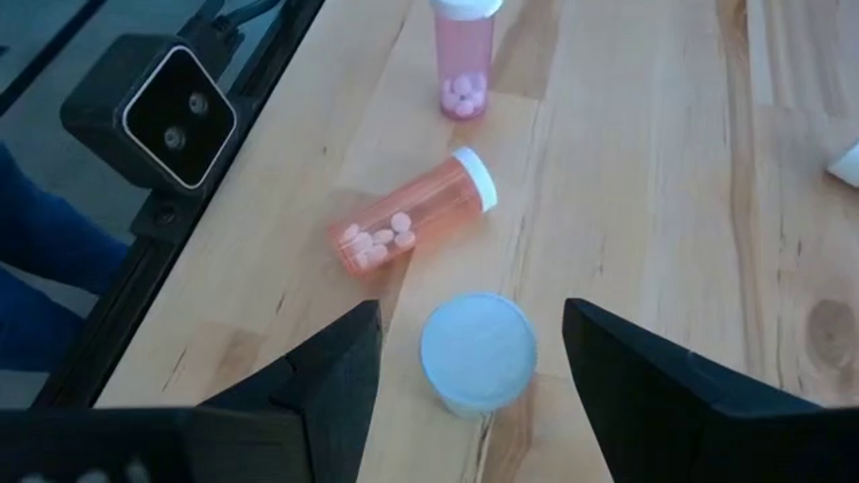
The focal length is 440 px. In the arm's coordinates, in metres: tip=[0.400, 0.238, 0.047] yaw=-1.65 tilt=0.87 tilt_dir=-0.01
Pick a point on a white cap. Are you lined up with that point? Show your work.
White cap: pixel (479, 352)
Spot straight below the gripper: (479, 315)
Error right in the image ~ 0.000 m
Error up in the image ~ -0.011 m
Image right, in the arm's axes = (cos(yaw), sin(yaw)) = (cos(-1.65), sin(-1.65)) = (-0.079, -0.997)
Image up, in the arm's axes = (-sin(yaw), cos(yaw)) = (0.997, -0.079)
Move = error right * image right + error up * image up = 0.000 * (-0.079, -0.997) + (-0.011) * (0.997, -0.079) = (-0.011, 0.001) m
New position = tip + move = (0.400, 0.238) + (-0.011, 0.001) = (0.389, 0.239) m
Length of the move = sqrt((-0.011)**2 + 0.001**2) = 0.011 m
Lined up (within 0.02 m)? 0.011 < 0.02, so yes
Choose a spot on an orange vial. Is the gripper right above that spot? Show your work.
Orange vial: pixel (410, 222)
Spot straight below the gripper: (479, 315)
Error right in the image ~ -0.024 m
Error up in the image ~ 0.052 m
Image right, in the arm's axes = (cos(yaw), sin(yaw)) = (cos(-1.65), sin(-1.65)) = (-0.079, -0.997)
Image up, in the arm's axes = (-sin(yaw), cos(yaw)) = (0.997, -0.079)
Move = error right * image right + error up * image up = -0.024 * (-0.079, -0.997) + 0.052 * (0.997, -0.079) = (0.054, 0.020) m
New position = tip + move = (0.400, 0.238) + (0.054, 0.020) = (0.454, 0.258) m
Length of the move = sqrt(0.054**2 + 0.020**2) = 0.058 m
Lined up (within 0.02 m)? 0.058 >= 0.02, so no
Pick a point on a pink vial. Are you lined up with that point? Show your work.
Pink vial: pixel (463, 55)
Spot straight below the gripper: (479, 315)
Error right in the image ~ -0.002 m
Error up in the image ~ 0.110 m
Image right, in the arm's axes = (cos(yaw), sin(yaw)) = (cos(-1.65), sin(-1.65)) = (-0.079, -0.997)
Image up, in the arm's axes = (-sin(yaw), cos(yaw)) = (0.997, -0.079)
Move = error right * image right + error up * image up = -0.002 * (-0.079, -0.997) + 0.110 * (0.997, -0.079) = (0.110, -0.007) m
New position = tip + move = (0.400, 0.238) + (0.110, -0.007) = (0.510, 0.231) m
Length of the move = sqrt(0.110**2 + (-0.007)**2) = 0.110 m
Lined up (within 0.02 m)? 0.110 >= 0.02, so no
